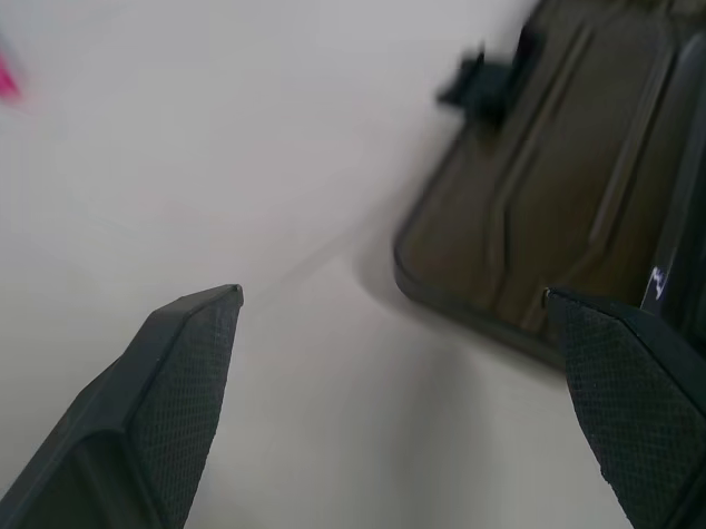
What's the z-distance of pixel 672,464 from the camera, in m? Roughly 0.060 m
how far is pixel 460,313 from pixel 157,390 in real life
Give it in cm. Roughly 8.9 cm
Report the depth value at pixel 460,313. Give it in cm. Roughly 12.8 cm
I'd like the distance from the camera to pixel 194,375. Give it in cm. Roughly 7.2 cm
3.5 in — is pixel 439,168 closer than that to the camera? No
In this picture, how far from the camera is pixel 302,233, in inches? Roughly 5.8 in
